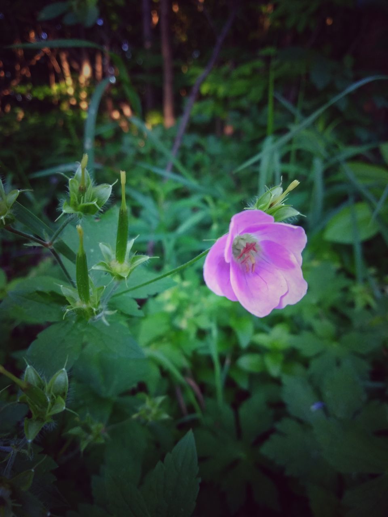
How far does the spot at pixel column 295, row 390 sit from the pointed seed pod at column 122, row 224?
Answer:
14.1 cm
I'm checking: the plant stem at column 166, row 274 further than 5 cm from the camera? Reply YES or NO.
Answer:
YES
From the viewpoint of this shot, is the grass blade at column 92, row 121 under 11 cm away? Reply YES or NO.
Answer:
NO
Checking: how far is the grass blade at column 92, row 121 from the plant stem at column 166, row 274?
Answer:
15.6 cm
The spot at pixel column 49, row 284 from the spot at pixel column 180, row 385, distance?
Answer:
11.6 cm
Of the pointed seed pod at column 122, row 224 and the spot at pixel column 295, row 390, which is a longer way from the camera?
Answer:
the spot at pixel column 295, row 390
